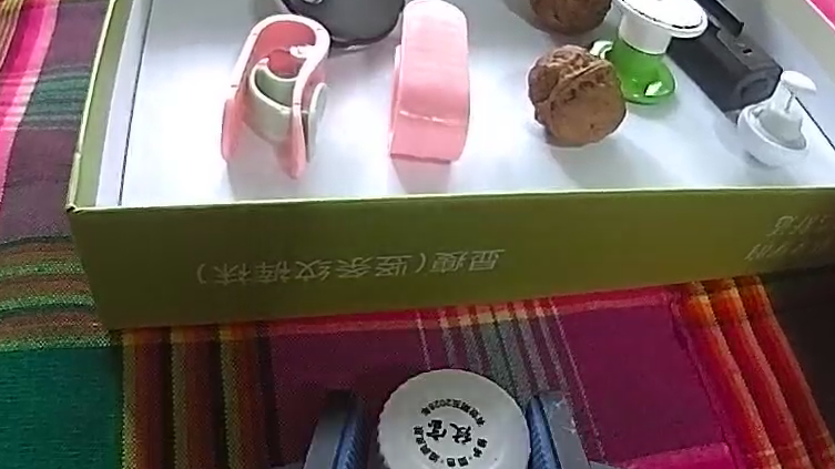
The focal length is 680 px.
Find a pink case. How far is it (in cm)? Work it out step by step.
Position in the image: (430, 97)
Edges: (394, 79), (470, 83)
Apparent size = sqrt((470 - 394)^2 + (83 - 79)^2) = 76 px
Real size ≈ 1.8 cm
Depth = focal length * real size / apparent size = 680 * 1.8 / 76 = 16.1 cm
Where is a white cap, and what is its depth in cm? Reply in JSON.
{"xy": [447, 454], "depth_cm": 11.0}
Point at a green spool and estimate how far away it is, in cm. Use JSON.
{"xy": [650, 41], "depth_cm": 19.9}
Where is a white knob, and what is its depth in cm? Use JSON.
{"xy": [772, 130], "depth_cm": 19.6}
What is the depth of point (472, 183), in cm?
17.4
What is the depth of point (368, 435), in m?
0.122
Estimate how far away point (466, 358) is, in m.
0.143
